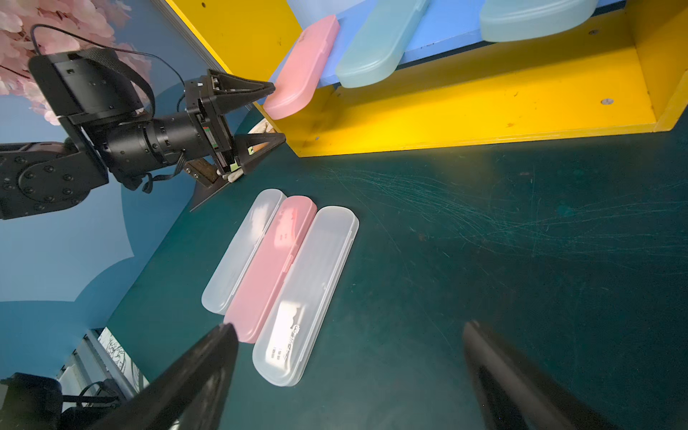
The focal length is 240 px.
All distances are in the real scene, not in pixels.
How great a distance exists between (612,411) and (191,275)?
1.979 ft

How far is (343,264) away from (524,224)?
21.5 centimetres

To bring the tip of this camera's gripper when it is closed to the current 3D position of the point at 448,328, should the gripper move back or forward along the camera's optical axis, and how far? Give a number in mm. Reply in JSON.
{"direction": "forward", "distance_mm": 145}

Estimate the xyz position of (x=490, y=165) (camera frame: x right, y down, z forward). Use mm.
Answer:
(190, -44, 312)

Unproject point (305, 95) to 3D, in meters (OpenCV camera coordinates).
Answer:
(-0.051, -0.130, 0.316)

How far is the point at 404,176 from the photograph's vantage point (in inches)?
14.56

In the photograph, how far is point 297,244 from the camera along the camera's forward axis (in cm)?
38.6

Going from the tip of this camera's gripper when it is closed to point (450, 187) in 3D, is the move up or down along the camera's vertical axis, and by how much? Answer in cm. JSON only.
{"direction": "up", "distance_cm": 6.9}

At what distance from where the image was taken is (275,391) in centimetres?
28.8

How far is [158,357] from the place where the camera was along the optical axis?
16.32 inches

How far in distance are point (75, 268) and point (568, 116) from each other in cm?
93.7

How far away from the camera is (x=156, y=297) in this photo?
0.517 m

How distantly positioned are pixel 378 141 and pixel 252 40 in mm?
268

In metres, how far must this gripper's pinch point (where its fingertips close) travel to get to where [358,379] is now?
0.199

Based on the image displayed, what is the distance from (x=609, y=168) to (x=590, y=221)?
63 mm

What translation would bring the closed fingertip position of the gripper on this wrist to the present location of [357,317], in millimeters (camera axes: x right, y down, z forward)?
(11, 77, 194)

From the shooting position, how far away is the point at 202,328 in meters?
0.403

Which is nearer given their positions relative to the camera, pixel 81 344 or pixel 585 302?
pixel 585 302

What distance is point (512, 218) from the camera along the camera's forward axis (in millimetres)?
266

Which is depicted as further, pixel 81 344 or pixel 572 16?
pixel 81 344

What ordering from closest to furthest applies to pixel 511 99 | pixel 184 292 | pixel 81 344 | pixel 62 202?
pixel 62 202 → pixel 511 99 → pixel 184 292 → pixel 81 344

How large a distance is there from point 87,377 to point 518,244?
2.539 ft

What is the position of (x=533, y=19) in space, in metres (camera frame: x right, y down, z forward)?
(0.143, -0.128, 0.181)

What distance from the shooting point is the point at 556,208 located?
0.823 ft

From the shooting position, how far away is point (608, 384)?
17.5 cm

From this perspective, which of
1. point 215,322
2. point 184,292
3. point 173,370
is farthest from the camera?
point 184,292

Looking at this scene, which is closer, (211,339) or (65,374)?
(211,339)
